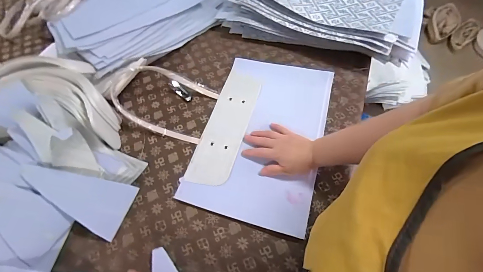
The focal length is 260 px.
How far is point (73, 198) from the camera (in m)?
0.49
